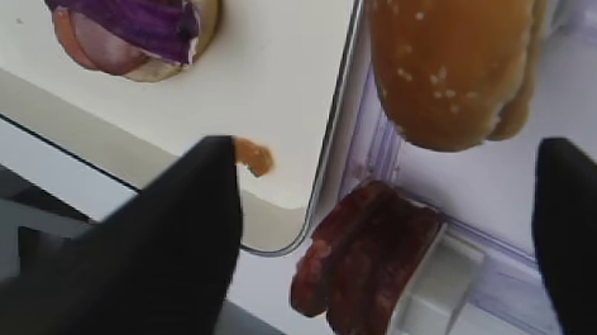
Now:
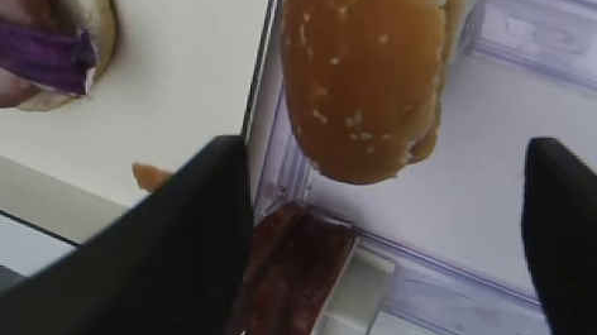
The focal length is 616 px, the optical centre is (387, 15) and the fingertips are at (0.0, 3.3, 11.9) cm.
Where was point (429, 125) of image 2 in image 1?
[518, 87]
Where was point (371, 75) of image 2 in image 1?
[456, 29]
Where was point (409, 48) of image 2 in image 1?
[496, 1]
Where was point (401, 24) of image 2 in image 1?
out of view
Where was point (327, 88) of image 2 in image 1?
[412, 45]
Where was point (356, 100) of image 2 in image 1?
[440, 56]
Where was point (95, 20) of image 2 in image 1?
out of view
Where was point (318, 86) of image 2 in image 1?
[403, 44]
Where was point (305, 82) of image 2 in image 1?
[390, 41]
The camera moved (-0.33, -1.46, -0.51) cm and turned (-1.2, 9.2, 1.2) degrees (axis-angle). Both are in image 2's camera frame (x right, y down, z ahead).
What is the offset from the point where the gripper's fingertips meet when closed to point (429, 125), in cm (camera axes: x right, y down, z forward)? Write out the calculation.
In image 1: (518, 87)
Lens distortion: small
Corrected for the turn = (518, 87) rotated by (1.2, -9.2, -1.2) degrees = (418, 71)
Shift in y = 71 - 125 = -54 px
Pixels from centre = 71 - 15 = 56 px
Depth = (focal length * move down - pixels from centre * move ahead) / shift = (616 * (-1.46) - 56 * (-0.51)) / (-54) = (-899.36 - (-28.56)) / (-54) = -870.8 / (-54) = 16.1 cm
Right of the camera = (x - centre x) * depth / focal length = (429 - 387) * 16.1 / 616 = 1.1 cm
Down from the camera = (y - centre y) * depth / focal length = (125 - 15) * 16.1 / 616 = 2.9 cm
Offset = (right, down, depth) - fingertips = (1.1, 2.9, 16.1) - (0.0, 3.3, 11.9) = (1.1, -0.4, 4.2) cm
Would closing now pinch that exact spot? no
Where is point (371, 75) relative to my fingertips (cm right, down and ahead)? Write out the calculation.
In image 1: (456, 29)
Lens distortion: small
Corrected for the turn = (456, 29) rotated by (1.2, -9.2, -1.2) degrees = (357, 16)
Shift in y = 16 - 75 = -59 px
Pixels from centre = 16 - 15 = 1 px
Depth = (focal length * move down - pixels from centre * move ahead) / shift = (616 * (-1.46) - 1 * (-0.51)) / (-59) = (-899.36 - (-0.51)) / (-59) = -898.85 / (-59) = 15.2 cm
Right of the camera = (x - centre x) * depth / focal length = (371 - 387) * 15.2 / 616 = -0.4 cm
Down from the camera = (y - centre y) * depth / focal length = (75 - 15) * 15.2 / 616 = 1.5 cm
Offset = (right, down, depth) - fingertips = (-0.4, 1.5, 15.2) - (0.0, 3.3, 11.9) = (-0.4, -1.8, 3.3) cm
Would closing now pinch that exact spot? no
